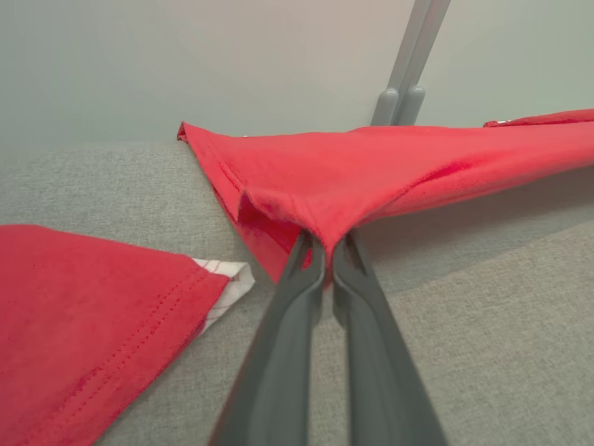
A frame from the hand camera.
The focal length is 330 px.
### What is the distance between the camera and the spot at x=572, y=299, in centimetres? Answer in JSON.
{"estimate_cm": 17.8}

### How far away from the viewer does the spot at x=497, y=375 sit, in centimetres? Answer in JSON.
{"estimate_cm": 14.9}

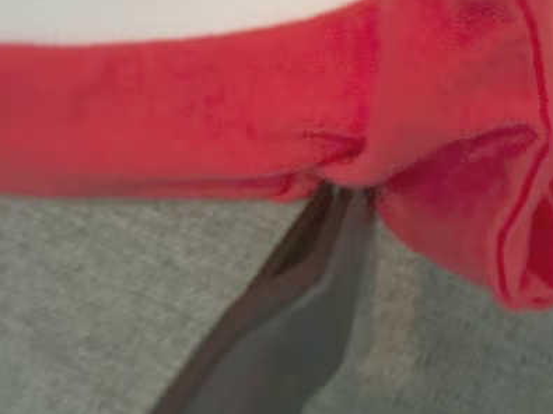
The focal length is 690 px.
### What is the distance between the camera and the spot at x=42, y=360, in centimetres? Answer in JSON.
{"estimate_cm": 11.4}

### How far away from the viewer does the spot at x=0, y=322 sit, in centimetres? Answer in JSON.
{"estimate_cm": 11.6}

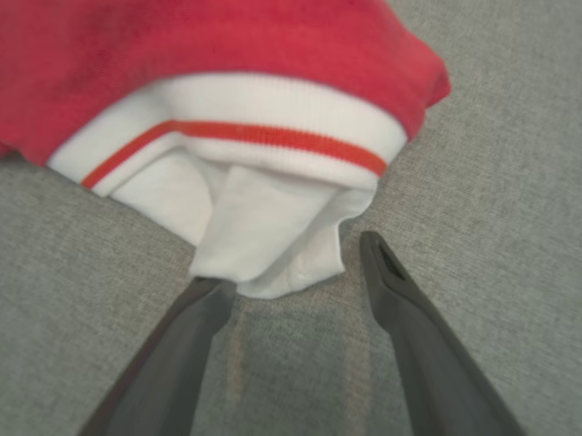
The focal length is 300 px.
### What is the distance between the camera and the spot at x=445, y=17, in centimetres? Answer in JSON.
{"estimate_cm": 12.5}

### How far away from the viewer does the spot at x=384, y=395 sit, in centimetres? Answer in JSON.
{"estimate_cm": 9.2}

